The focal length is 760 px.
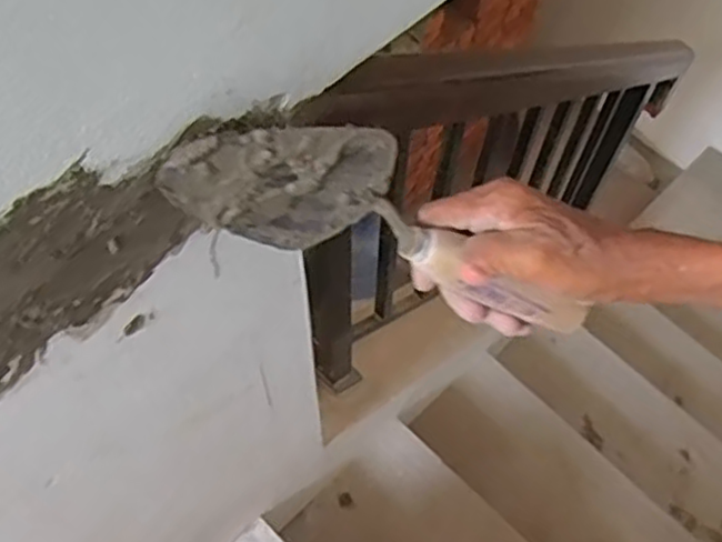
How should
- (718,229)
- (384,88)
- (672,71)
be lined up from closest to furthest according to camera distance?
(384,88) → (672,71) → (718,229)

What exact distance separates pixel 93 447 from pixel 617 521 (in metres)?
1.064

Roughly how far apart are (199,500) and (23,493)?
309mm

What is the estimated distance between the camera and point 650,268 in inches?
16.33

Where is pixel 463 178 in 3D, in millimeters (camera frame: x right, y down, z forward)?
(139, -125, 1023)

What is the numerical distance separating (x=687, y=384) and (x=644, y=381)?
16.8 cm

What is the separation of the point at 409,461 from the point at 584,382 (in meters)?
0.576

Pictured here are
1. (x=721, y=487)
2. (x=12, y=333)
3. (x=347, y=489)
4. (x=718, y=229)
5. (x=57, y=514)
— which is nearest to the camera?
(x=12, y=333)

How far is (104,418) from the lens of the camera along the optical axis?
1.612 feet

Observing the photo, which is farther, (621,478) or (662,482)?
(662,482)

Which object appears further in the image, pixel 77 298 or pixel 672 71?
pixel 672 71

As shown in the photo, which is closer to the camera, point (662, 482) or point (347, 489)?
point (347, 489)

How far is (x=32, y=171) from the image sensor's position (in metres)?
0.303

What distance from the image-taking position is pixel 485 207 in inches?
16.75

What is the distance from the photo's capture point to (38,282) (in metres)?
0.349

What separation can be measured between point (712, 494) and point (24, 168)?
59.77 inches

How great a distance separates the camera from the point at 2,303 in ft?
1.117

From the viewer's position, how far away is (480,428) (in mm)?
1373

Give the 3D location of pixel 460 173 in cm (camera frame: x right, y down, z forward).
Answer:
(13.3, -13.0, 101.6)

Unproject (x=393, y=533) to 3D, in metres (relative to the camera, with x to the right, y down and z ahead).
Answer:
(0.049, 0.395, 1.139)

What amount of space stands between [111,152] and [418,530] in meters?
0.945

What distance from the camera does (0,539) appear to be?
1.624 feet

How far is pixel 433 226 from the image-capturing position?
0.434m
